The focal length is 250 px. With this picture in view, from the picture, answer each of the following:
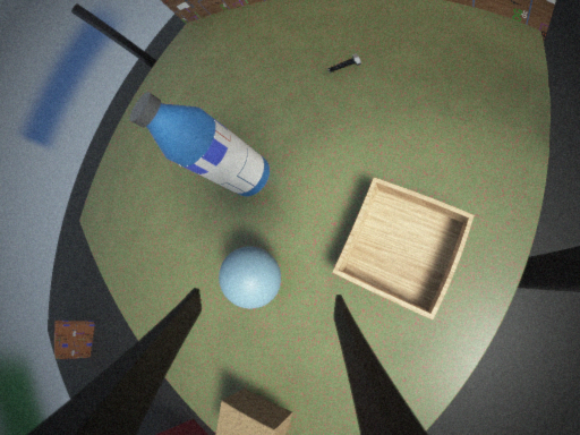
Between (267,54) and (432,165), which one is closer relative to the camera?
(432,165)

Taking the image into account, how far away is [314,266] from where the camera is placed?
263 mm

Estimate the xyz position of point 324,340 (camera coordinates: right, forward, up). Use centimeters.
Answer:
(3.7, 23.9, -13.0)

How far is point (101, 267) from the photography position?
1.612 ft

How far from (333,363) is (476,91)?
0.360m

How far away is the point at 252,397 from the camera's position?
246mm

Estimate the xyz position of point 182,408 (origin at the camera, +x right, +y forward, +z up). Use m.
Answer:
(-0.691, 1.155, -1.232)

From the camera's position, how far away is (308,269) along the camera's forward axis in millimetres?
265

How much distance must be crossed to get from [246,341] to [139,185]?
400mm

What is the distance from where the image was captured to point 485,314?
0.173 metres

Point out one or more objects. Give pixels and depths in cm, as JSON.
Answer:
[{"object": "bolt", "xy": [346, 64], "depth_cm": 29.3}, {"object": "ball", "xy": [249, 276], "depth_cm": 22.4}, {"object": "tray", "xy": [404, 247], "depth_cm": 22.3}, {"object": "box", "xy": [252, 416], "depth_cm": 20.6}, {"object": "bottle", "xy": [202, 145], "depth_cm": 21.4}]

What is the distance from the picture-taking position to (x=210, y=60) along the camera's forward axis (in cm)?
46.9

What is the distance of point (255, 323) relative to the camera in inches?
10.93

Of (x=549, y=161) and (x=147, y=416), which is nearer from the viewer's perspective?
(x=549, y=161)

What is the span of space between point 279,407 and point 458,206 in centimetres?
30.1

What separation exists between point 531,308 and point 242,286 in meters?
1.081

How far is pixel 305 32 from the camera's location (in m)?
0.359

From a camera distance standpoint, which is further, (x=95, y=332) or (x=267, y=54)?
(x=95, y=332)
